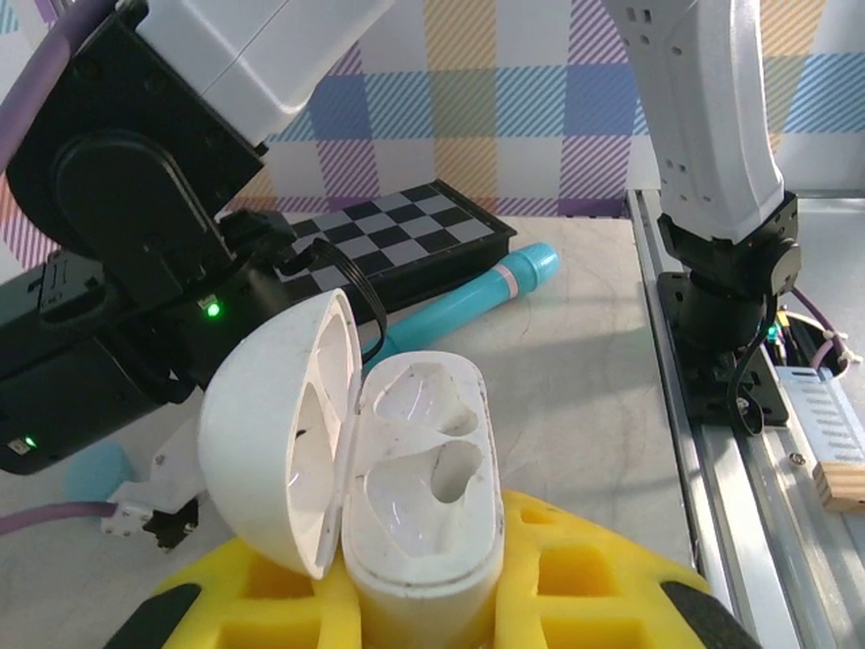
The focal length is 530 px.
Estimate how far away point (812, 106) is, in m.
0.620
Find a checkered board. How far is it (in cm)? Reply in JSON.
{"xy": [407, 237], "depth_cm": 58.9}
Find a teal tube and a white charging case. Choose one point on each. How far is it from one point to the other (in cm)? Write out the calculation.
Teal tube: at (533, 264), depth ~ 53.0 cm
White charging case: at (314, 453), depth ~ 7.0 cm
Offset across the image ~ 14.5 cm
Depth offset = 53.0 - 7.0 = 46.0 cm
Distance = sqrt(offset across the image**2 + depth offset**2) = sqrt(14.5**2 + 46.0**2) = 48.2 cm
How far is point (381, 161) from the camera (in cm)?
77.3
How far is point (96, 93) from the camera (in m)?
0.150
